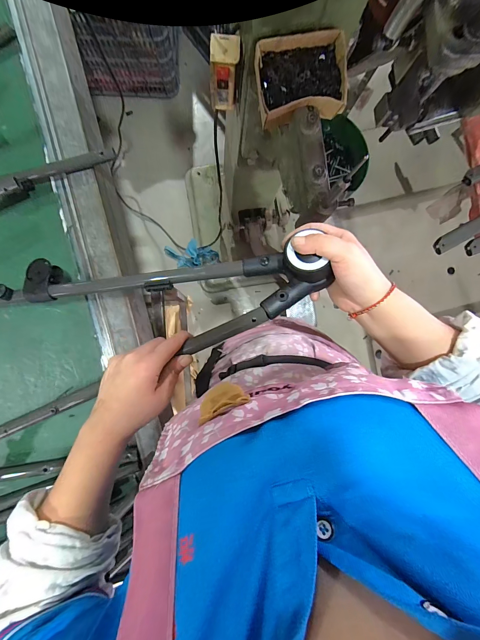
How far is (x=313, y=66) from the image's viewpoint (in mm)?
437

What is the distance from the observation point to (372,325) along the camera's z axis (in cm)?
31.6

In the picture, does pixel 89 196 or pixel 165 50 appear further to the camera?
pixel 165 50

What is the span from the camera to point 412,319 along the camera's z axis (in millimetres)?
298

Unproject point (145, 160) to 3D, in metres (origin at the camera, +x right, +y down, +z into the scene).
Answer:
(-0.448, -0.753, 1.344)

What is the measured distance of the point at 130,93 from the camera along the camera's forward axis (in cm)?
127.3

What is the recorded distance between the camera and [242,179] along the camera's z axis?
98.2 cm

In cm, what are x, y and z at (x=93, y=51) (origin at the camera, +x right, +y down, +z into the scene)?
(-56.4, -103.6, 109.8)

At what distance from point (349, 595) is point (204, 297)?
47.94 inches

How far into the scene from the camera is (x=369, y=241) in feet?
5.079

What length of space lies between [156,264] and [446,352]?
124.3 cm

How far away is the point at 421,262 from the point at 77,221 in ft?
5.000

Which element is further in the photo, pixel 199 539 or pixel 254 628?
pixel 199 539

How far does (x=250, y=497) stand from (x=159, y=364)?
178mm

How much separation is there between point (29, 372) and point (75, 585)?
0.332m

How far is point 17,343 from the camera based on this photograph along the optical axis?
0.477 meters

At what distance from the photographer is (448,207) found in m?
0.712

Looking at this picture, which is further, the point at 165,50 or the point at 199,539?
the point at 165,50

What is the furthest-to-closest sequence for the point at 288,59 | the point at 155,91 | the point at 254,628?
1. the point at 155,91
2. the point at 288,59
3. the point at 254,628

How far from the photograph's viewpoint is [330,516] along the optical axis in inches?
6.39

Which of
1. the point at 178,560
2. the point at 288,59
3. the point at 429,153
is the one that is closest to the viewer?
the point at 178,560

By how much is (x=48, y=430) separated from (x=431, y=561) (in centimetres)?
53.2

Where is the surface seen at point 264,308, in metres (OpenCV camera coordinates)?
(0.028, -0.013, 0.321)
